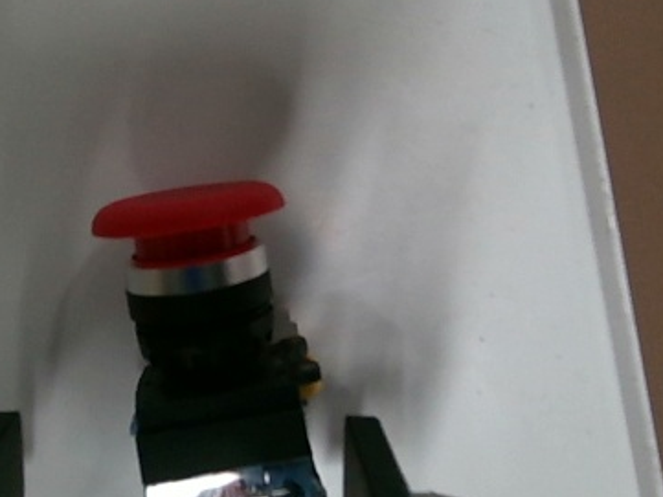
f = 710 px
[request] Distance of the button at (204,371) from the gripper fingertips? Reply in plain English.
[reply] Straight-line range from the fingertips to the button at (204,371): 36 mm.
